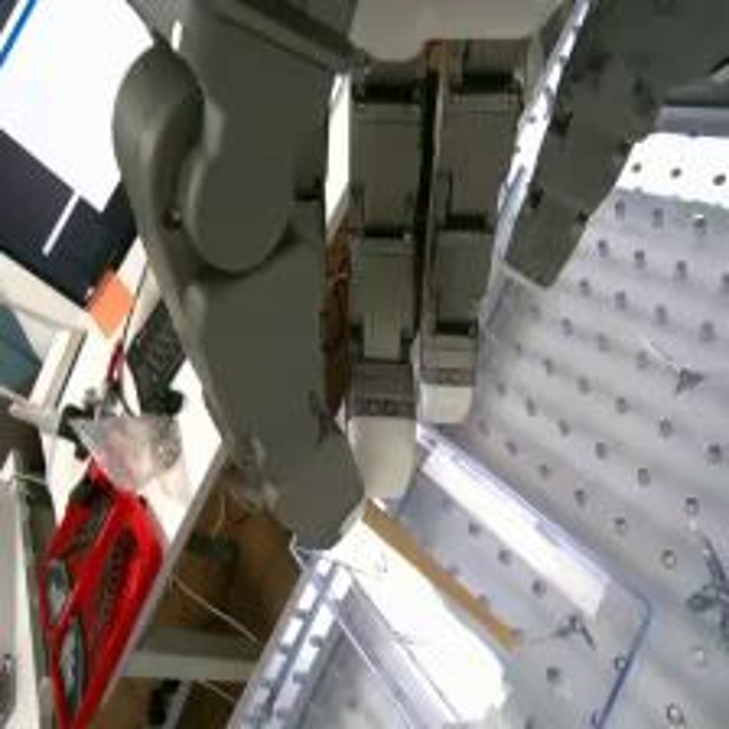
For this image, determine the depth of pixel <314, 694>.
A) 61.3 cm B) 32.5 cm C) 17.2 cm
B
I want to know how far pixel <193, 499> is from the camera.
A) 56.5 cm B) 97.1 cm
A
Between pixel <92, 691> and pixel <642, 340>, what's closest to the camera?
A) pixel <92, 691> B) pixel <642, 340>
B
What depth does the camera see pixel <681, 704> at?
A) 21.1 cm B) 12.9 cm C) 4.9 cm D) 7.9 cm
A
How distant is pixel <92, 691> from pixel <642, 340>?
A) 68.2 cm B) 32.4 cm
A
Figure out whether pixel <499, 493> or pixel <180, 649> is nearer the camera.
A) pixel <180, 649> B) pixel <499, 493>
B
